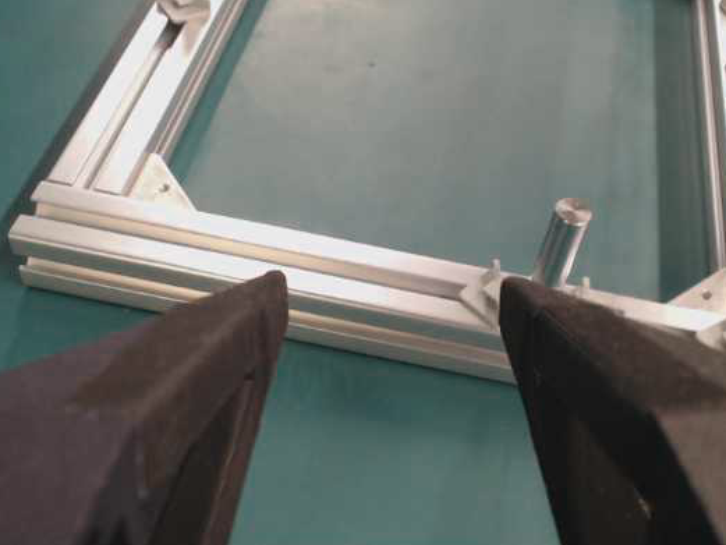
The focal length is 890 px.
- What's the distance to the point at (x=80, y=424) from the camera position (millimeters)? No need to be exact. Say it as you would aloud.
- seventy-eight millimetres
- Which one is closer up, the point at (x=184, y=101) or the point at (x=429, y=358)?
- the point at (x=429, y=358)
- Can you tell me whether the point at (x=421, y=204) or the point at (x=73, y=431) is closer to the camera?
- the point at (x=73, y=431)
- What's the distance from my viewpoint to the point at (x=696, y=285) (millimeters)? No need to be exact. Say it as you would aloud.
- three hundred seventy-five millimetres
